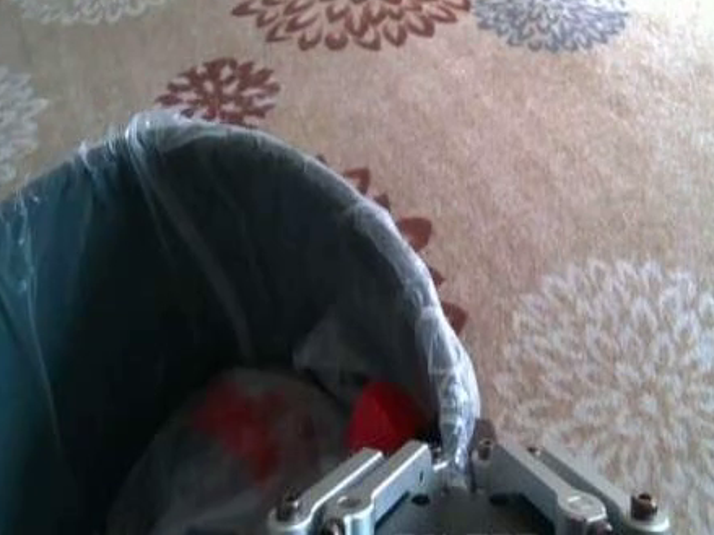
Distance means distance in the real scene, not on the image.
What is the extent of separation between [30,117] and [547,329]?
2.880ft

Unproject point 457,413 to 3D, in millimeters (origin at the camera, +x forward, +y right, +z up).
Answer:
(157, 30, -33)

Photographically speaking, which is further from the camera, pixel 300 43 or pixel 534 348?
pixel 300 43

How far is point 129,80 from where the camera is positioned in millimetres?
995

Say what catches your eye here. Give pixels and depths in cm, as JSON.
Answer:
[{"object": "trash bin", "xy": [139, 350], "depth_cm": 24.6}]

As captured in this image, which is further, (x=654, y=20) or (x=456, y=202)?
(x=654, y=20)

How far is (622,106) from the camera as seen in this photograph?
811 millimetres

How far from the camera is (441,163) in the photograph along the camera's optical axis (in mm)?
777

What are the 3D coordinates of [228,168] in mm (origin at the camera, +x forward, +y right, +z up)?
(214, -49, 29)

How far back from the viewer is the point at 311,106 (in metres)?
0.893

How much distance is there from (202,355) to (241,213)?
0.063 metres

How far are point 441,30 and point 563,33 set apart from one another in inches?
9.00

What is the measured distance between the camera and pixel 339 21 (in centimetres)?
104.9

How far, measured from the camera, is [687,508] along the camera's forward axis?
0.464m

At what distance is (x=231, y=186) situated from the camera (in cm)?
21.7

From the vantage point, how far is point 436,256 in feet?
2.221

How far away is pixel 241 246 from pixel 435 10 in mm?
918

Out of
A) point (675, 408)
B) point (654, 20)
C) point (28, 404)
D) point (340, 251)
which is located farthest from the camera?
point (654, 20)
